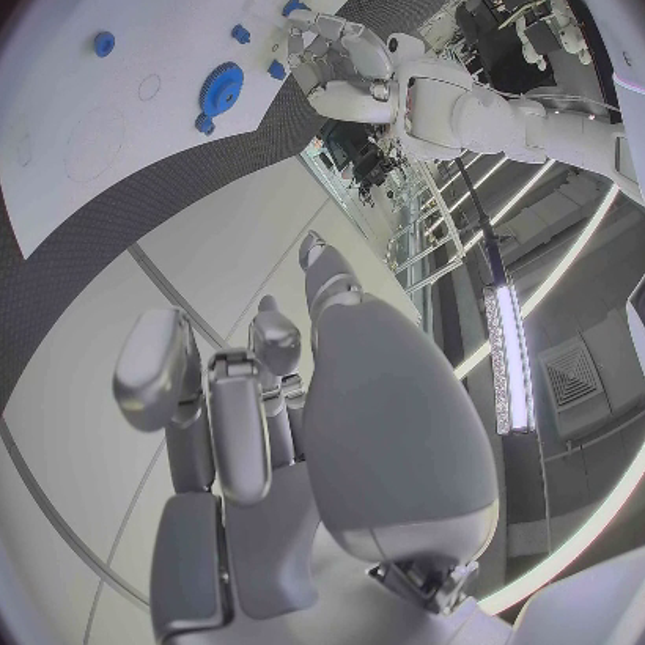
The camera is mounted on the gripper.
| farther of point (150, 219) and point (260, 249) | point (260, 249) |
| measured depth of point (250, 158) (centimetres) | 42.5 |
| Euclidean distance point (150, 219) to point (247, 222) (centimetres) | 81.1 |
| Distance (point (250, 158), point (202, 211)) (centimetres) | 64.7 |
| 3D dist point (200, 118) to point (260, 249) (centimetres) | 88.4 |
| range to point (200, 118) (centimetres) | 20.0 |
